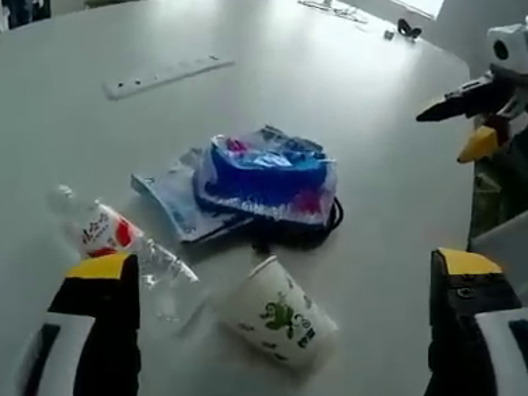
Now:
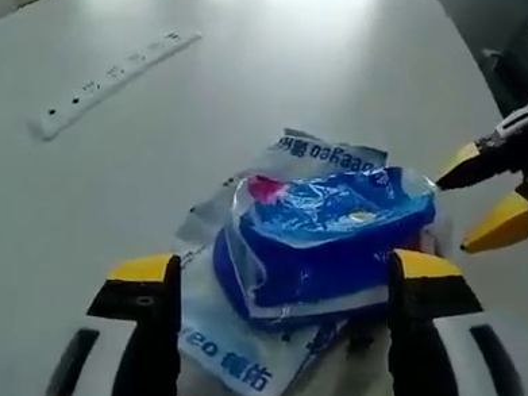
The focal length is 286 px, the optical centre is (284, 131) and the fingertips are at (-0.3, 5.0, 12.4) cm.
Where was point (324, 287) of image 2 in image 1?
[247, 196]
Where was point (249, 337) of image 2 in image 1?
[195, 210]
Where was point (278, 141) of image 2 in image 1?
[259, 130]
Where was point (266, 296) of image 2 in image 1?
[212, 190]
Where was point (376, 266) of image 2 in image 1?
[284, 195]
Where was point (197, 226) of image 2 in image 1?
[193, 157]
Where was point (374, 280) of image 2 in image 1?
[279, 202]
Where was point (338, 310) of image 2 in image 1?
[250, 211]
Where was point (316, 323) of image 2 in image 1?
[234, 213]
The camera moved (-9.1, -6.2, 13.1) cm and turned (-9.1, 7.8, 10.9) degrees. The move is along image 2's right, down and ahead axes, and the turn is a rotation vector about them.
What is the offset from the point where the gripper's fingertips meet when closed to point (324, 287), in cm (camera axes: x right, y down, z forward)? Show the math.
In image 1: (247, 196)
Lens distortion: too large to triangulate
Depth ≈ 14.9 cm
Right of the camera ≈ 2.4 cm
Down from the camera ≈ 9.2 cm
Offset = (right, down, depth) − fingertips = (2.4, 9.2, 14.9) − (-0.3, 5.0, 12.4) = (2.7, 4.2, 2.5) cm
Is that point where the fingertips would close? no
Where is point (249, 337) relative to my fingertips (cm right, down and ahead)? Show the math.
In image 1: (195, 210)
Lens distortion: too large to triangulate
Depth ≈ 13.0 cm
Right of the camera ≈ -2.0 cm
Down from the camera ≈ 11.7 cm
Offset = (right, down, depth) − fingertips = (-2.0, 11.7, 13.0) − (-0.3, 5.0, 12.4) = (-1.7, 6.7, 0.6) cm
Is that point where the fingertips would close? no
